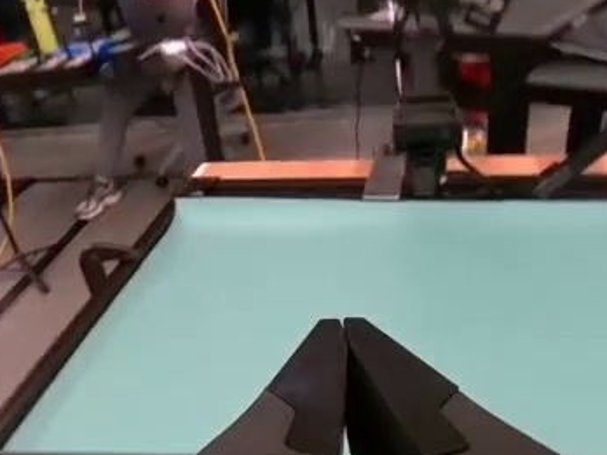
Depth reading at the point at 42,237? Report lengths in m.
about 2.66 m

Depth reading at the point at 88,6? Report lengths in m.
about 2.68 m

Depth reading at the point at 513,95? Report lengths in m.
about 1.05 m

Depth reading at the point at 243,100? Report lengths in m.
about 2.57 m

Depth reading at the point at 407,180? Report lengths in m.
about 0.79 m

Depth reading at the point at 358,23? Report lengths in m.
about 1.21 m

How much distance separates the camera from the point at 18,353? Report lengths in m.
about 1.95 m

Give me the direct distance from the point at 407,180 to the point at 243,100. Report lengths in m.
about 1.89 m

